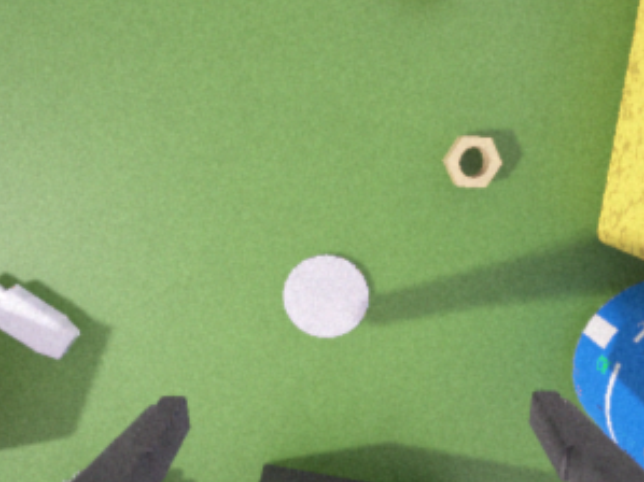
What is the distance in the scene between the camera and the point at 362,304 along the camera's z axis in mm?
161

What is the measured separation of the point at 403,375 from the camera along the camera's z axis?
166mm

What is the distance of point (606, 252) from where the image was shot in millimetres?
157

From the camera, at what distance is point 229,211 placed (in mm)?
160

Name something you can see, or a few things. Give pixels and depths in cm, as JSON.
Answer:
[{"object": "coin", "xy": [326, 295], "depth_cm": 16.1}, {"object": "nut", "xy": [487, 164], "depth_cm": 15.0}, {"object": "plug", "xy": [26, 319], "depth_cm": 16.1}]

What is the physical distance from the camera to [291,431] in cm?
17.1
